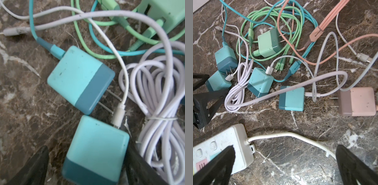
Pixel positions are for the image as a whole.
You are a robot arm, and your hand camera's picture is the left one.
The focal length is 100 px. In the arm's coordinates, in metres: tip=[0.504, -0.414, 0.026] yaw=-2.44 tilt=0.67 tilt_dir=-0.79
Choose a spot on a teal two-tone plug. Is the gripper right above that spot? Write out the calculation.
Teal two-tone plug: at (95, 150)
Where the gripper would land: (85, 152)
Offset right in the picture ≈ 0.008 m
Offset up in the picture ≈ 0.006 m
Picture right, in the arm's axes = (cos(yaw), sin(yaw)) = (cos(-2.44), sin(-2.44)) = (-0.764, -0.645)
Picture up, in the arm's axes = (-sin(yaw), cos(yaw)) = (0.645, -0.764)
Move = offset right * picture right + offset up * picture up = 0.008 * (-0.764, -0.645) + 0.006 * (0.645, -0.764) = (-0.002, -0.010) m
New position = tip + move = (0.504, -0.414) + (-0.002, -0.010) = (0.502, -0.424) m
Distance to move = sqrt((-0.002)^2 + (-0.010)^2) = 0.010 m
Lined up (within 0.02 m)? 0.010 < 0.02, so yes
